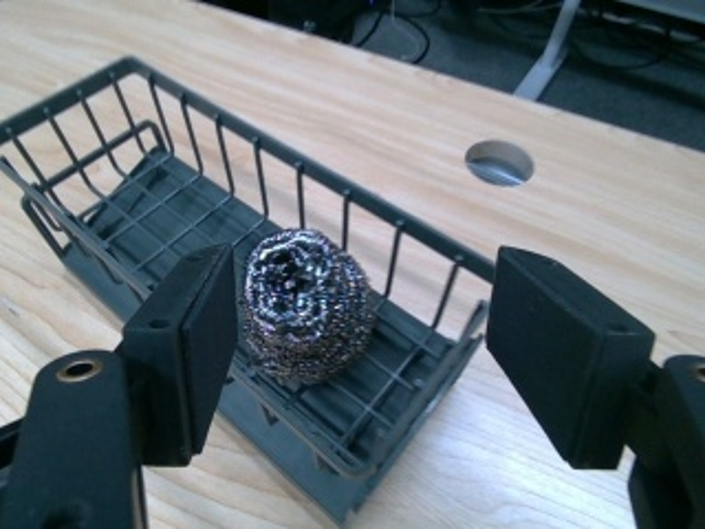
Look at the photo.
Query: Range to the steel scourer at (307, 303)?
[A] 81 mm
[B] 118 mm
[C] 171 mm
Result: C
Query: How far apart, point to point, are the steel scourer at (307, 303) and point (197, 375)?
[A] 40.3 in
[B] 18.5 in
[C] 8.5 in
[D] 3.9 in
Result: D
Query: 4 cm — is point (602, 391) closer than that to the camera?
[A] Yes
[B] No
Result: B
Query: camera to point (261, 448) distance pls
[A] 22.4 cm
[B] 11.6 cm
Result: A
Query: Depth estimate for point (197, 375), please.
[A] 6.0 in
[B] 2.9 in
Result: B
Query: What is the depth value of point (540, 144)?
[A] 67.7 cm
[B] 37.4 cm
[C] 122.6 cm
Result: B
